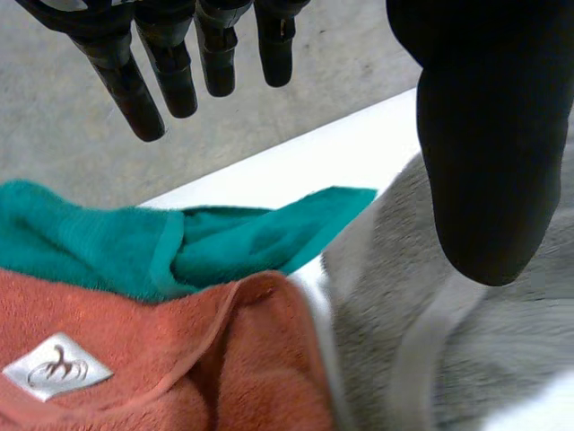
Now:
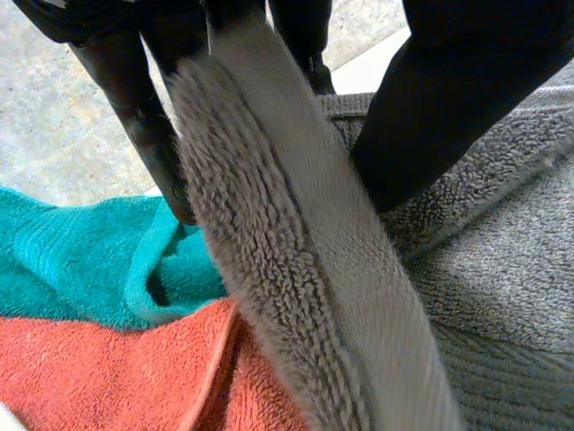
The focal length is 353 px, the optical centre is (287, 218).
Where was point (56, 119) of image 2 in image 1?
[69, 131]
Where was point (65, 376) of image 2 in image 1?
[101, 326]
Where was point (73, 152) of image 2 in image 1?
[76, 162]
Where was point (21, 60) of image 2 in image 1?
[50, 78]
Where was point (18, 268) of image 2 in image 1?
[59, 248]
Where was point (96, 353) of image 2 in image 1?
[122, 314]
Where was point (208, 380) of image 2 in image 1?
[214, 328]
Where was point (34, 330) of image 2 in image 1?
[74, 293]
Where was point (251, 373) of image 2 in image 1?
[242, 327]
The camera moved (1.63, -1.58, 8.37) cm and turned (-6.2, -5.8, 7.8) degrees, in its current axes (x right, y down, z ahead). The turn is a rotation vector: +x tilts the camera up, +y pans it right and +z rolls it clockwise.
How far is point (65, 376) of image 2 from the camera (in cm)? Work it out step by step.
Same point in image 1: (101, 326)
Lens distortion: small
Without the rotation = (101, 326) rotated by (6.2, 5.8, -7.8) degrees = (161, 302)
Disparity in x = 161 − 65 = 96 px
Pixels from centre = 161 − 287 = -126 px
Depth = (focal length × move right − pixels from centre × move ahead) / disparity = (353 × 1.63 − (-126) × 8.37) / 96 = (575.39 − (-1054.62)) / 96 = 1630.01 / 96 = 17.0 cm
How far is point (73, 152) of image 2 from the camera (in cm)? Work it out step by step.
Same point in image 1: (76, 162)
Lens distortion: small
Without the rotation = (76, 162) rotated by (6.2, 5.8, -7.8) degrees = (111, 152)
Disparity in x = 111 − 73 = 38 px
Pixels from centre = 111 − 287 = -176 px
Depth = (focal length × move right − pixels from centre × move ahead) / disparity = (353 × 1.63 − (-176) × 8.37) / 38 = (575.39 − (-1473.12)) / 38 = 2048.51 / 38 = 53.9 cm
